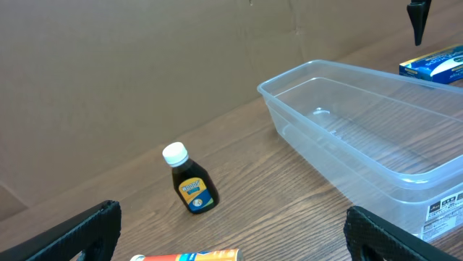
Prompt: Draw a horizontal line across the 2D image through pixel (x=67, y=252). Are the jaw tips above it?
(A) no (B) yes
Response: B

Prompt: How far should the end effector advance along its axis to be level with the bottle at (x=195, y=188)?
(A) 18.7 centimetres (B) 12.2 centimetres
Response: A

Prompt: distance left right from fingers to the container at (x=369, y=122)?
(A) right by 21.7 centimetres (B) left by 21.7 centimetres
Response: A

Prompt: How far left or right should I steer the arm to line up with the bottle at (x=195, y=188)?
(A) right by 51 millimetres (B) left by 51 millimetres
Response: B

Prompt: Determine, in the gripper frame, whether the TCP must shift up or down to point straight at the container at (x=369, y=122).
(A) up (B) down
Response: B

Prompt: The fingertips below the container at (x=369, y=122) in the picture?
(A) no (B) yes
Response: B

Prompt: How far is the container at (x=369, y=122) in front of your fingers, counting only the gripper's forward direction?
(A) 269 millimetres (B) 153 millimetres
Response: A

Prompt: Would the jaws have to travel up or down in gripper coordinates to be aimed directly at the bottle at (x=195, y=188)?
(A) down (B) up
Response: A

